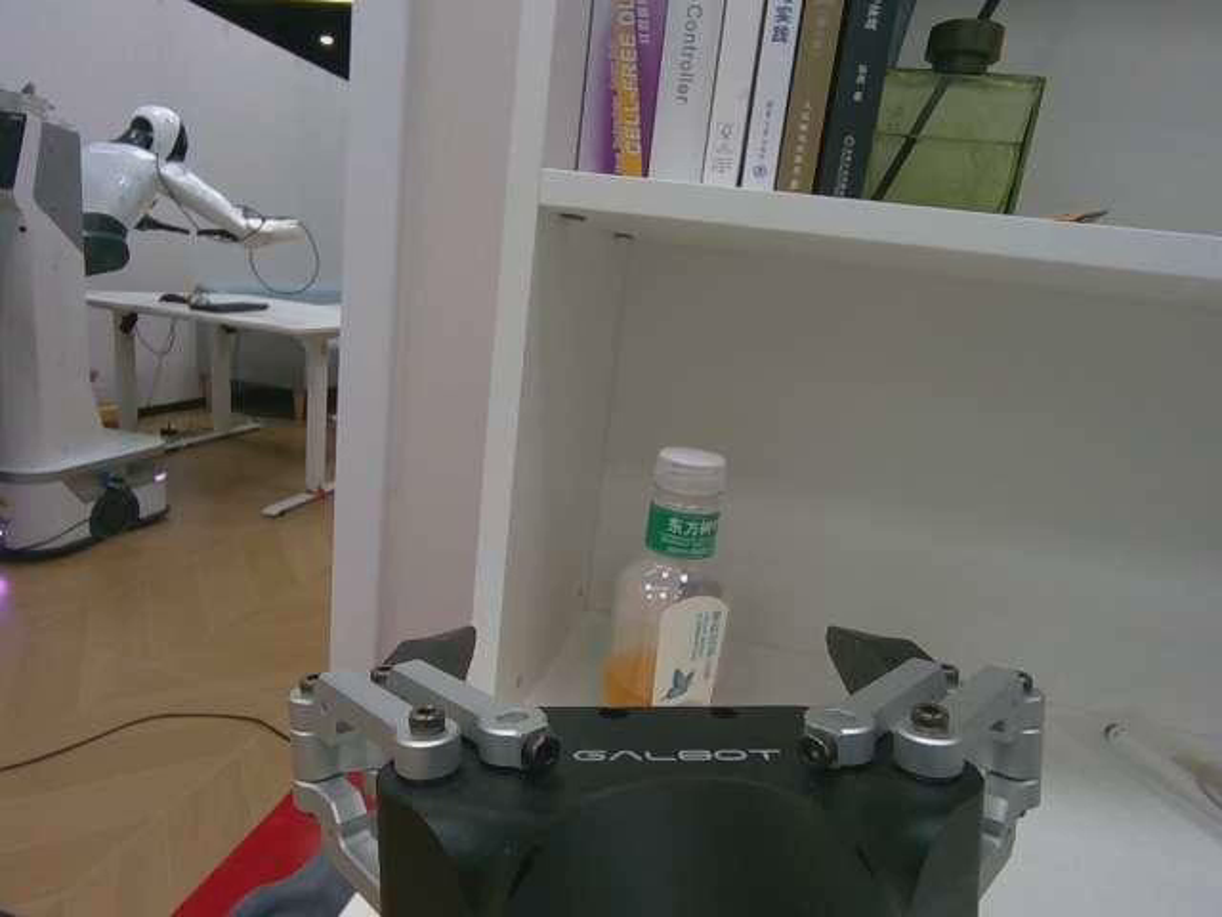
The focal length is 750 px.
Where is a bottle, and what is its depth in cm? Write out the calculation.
Pixel: (673, 612)
Endpoints: (622, 573), (720, 588)
Span in pixels = √((720 - 622)² + (588 - 573)²) = 99 px
Physical span ≈ 5.8 cm
Distance from the camera = focal length × physical span / span in pixels = 750 × 5.8 / 99 = 43.9 cm
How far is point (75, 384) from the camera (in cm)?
231.6
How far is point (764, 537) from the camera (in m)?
0.64
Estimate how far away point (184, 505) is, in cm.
285.5
